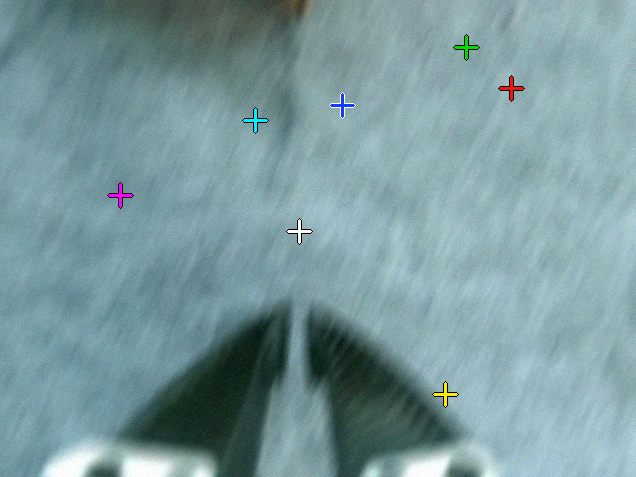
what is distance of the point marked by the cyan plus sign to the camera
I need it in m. 0.139 m.
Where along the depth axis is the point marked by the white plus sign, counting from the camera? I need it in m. 0.135 m.
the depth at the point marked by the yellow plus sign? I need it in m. 0.135 m.
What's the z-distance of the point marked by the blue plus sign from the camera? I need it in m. 0.142 m.
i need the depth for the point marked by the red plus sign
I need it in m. 0.148 m.
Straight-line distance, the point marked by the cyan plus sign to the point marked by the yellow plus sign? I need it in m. 0.101 m.
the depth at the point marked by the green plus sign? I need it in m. 0.149 m.
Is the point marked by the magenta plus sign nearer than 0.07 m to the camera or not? Nope.
